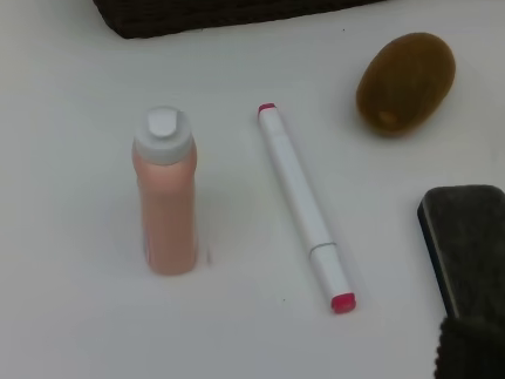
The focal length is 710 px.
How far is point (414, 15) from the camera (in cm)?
57.0
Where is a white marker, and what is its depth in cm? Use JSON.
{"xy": [319, 244], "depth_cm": 42.6}
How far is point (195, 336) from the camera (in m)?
0.410
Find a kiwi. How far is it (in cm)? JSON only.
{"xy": [405, 82], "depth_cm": 46.2}
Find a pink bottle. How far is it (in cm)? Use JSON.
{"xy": [163, 141], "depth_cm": 34.6}
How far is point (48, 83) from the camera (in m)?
0.527
